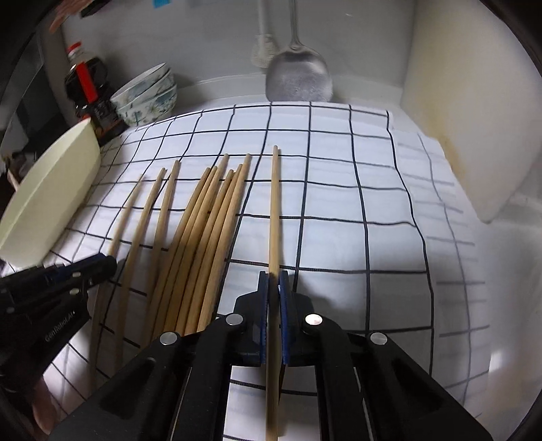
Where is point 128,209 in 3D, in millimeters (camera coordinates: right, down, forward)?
(-150, -23, 179)

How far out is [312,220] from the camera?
0.497ft

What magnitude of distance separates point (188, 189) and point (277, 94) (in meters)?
0.17

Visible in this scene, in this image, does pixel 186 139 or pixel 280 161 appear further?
pixel 186 139

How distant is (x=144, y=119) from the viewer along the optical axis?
25.9cm

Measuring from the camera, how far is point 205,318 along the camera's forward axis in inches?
4.49

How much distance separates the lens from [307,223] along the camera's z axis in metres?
0.15

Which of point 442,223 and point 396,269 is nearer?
point 396,269

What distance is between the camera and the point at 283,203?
0.536ft

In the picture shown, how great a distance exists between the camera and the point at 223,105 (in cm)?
30.7

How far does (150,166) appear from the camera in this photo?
21.7 centimetres

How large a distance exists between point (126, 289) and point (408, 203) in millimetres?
241

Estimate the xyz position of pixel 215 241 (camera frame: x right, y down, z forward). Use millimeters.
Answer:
(-41, 7, 146)

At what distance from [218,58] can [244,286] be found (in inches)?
14.80

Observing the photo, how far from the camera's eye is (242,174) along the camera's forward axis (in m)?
0.18

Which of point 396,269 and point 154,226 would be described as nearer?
point 396,269

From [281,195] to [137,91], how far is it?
28.3 cm

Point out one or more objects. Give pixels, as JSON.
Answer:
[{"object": "white board", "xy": [474, 112]}]
